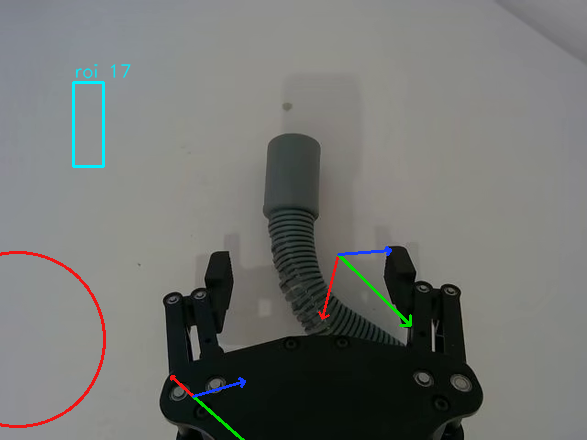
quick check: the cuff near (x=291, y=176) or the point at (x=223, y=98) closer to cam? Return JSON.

{"answer": "cuff near (x=291, y=176)"}

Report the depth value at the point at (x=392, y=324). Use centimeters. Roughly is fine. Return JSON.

{"answer_cm": 19}

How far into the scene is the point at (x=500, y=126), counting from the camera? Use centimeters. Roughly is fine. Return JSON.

{"answer_cm": 22}

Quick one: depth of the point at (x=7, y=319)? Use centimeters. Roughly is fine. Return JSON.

{"answer_cm": 19}

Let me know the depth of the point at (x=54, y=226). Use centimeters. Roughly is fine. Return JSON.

{"answer_cm": 20}

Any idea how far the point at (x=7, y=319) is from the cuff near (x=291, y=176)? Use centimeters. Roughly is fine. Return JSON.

{"answer_cm": 17}

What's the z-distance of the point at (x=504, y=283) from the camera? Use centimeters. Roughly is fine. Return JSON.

{"answer_cm": 19}

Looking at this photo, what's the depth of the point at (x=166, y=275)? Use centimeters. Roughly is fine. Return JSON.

{"answer_cm": 19}

